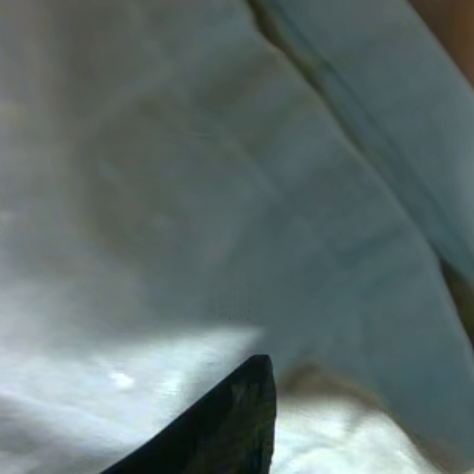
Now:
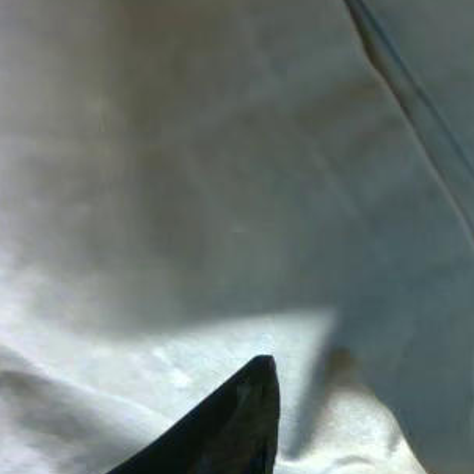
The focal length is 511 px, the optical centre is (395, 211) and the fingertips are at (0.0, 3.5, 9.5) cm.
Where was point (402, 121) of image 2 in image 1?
[310, 95]
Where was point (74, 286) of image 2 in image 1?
[3, 298]
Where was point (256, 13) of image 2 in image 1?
[145, 0]
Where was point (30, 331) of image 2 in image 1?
out of view
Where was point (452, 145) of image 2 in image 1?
[367, 116]
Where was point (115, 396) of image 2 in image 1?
[62, 406]
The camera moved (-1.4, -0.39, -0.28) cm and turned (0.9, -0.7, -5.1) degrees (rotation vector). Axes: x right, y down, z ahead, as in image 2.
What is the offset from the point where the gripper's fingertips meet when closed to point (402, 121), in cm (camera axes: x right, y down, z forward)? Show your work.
Match in image 1: (310, 95)
Lens distortion: small
Corrected for the turn = (310, 95) rotated by (-0.9, 0.7, 5.1) degrees = (327, 97)
Shift in x = 327 − 402 = -75 px
Pixels from centre = 327 − 395 = -68 px
Depth = (focal length × move right − pixels from centre × move ahead) ÷ shift = (511 × (-1.4) − (-68) × (-0.28)) ÷ (-75) = (-715.4 − 19.04) ÷ (-75) = -734.44 ÷ (-75) = 9.8 cm
Right of the camera = (x − centre x) × depth ÷ focal length = (402 − 395) × 9.8 ÷ 511 = 0.1 cm
Down from the camera = (y − centre y) × depth ÷ focal length = (121 − 211) × 9.8 ÷ 511 = -1.7 cm
From the fingertips = (right, down, depth) − fingertips = (0.1, -1.7, 9.8) − (0.0, 3.5, 9.5) = (0.1, -5.2, 0.3) cm
Between the fingers? no
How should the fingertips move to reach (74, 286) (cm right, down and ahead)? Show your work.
Match in image 1: (3, 298)
Lens distortion: small
Corrected for the turn = (3, 298) rotated by (-0.9, 0.7, 5.1) degrees = (5, 271)
Shift in x = 5 − 74 = -69 px
Pixels from centre = 5 − 395 = -390 px
Depth = (focal length × move right − pixels from centre × move ahead) ÷ shift = (511 × (-1.4) − (-390) × (-0.28)) ÷ (-69) = (-715.4 − 109.2) ÷ (-69) = -824.6 ÷ (-69) = 12.0 cm
Right of the camera = (x − centre x) × depth ÷ focal length = (74 − 395) × 12.0 ÷ 511 = -7.5 cm
Down from the camera = (y − centre y) × depth ÷ focal length = (286 − 211) × 12.0 ÷ 511 = 1.8 cm
From the fingertips = (right, down, depth) − fingertips = (-7.5, 1.8, 12.0) − (0.0, 3.5, 9.5) = (-7.5, -1.7, 2.5) cm
Between the fingers? no
